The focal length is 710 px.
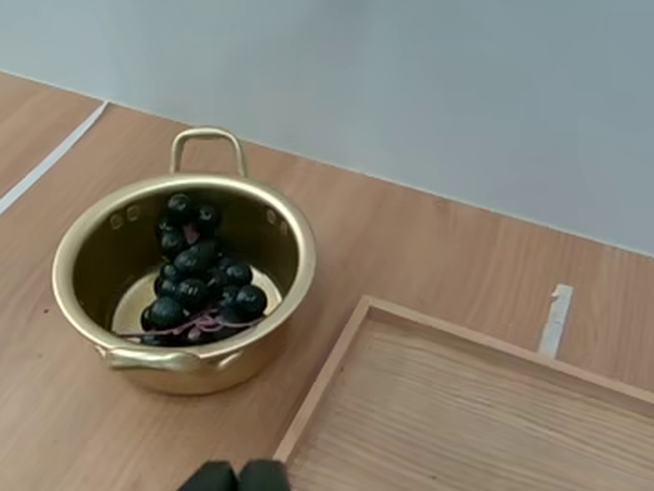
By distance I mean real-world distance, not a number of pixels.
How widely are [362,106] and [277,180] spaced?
10.0cm

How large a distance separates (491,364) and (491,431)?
0.051 meters

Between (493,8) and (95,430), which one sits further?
(493,8)

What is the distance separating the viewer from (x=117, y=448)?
433mm

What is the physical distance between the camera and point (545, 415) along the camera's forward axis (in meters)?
0.445

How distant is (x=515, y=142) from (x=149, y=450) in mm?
344

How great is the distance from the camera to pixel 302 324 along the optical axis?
506mm

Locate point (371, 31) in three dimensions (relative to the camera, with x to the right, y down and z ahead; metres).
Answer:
(0.032, -0.155, 0.529)

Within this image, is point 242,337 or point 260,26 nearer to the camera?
point 242,337

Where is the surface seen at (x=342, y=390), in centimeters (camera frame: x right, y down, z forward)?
(1.0, 9.5, 45.7)

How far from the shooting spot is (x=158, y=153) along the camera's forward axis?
0.645 metres

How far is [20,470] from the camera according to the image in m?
0.421

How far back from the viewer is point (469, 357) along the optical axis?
1.559 ft

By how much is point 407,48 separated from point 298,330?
21.9cm

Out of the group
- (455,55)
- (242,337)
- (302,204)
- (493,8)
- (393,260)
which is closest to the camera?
(242,337)

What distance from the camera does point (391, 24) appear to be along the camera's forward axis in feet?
1.703

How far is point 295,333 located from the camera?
0.501 metres

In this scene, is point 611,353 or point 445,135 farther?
point 445,135

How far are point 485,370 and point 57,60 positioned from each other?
1.640ft

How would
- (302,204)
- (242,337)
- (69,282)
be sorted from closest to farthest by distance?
(242,337), (69,282), (302,204)

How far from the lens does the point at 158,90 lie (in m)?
0.661

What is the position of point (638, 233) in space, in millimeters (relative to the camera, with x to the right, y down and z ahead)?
(242, -9, 552)

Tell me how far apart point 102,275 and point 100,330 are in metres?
0.093
